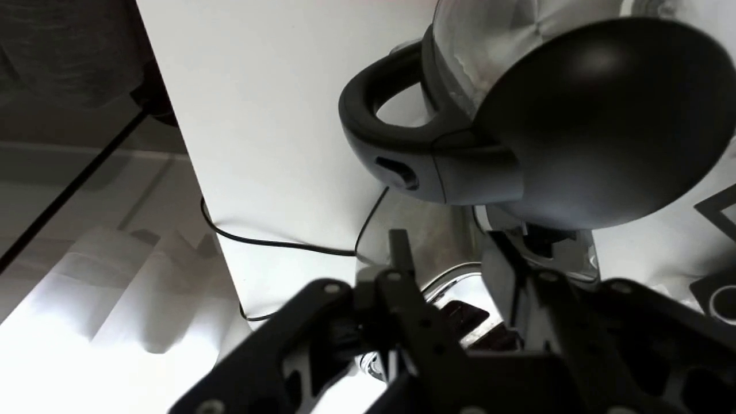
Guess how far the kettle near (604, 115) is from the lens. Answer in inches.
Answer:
The kettle near (604, 115) sits about 6.9 inches away.
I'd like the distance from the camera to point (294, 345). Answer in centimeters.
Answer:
Approximately 9.5 centimeters.
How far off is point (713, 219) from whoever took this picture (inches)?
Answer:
Approximately 17.7 inches.
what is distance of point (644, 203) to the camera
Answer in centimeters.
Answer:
Close to 20.2 centimeters.
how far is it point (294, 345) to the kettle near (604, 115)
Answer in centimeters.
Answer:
Approximately 15.7 centimeters.
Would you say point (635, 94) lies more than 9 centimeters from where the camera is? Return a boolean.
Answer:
true
